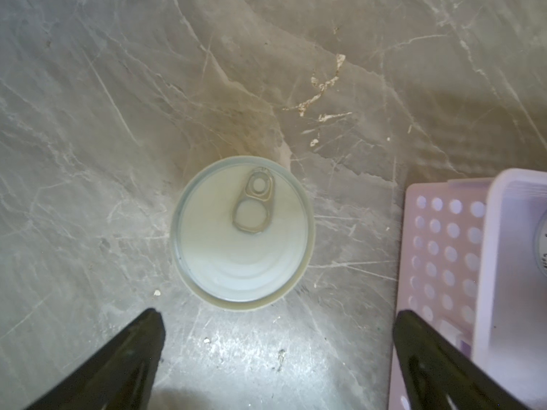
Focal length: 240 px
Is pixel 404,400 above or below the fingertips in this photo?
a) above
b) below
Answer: b)
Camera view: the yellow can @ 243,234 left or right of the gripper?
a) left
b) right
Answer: a)
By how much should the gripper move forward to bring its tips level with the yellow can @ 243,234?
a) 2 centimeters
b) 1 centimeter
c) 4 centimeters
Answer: c)
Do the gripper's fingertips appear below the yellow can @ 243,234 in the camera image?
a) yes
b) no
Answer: a)
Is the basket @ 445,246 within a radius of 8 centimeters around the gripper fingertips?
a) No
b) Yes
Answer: a)
